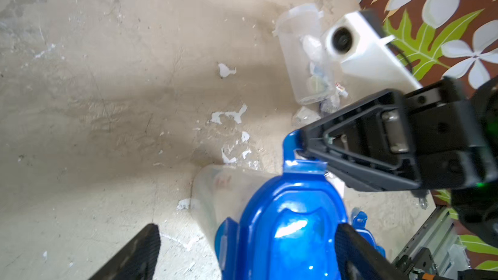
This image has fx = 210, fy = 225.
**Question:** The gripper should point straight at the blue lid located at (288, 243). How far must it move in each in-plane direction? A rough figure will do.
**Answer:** Right: 2cm; down: 2cm

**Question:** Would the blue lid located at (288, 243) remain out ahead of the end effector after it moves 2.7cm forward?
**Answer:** No

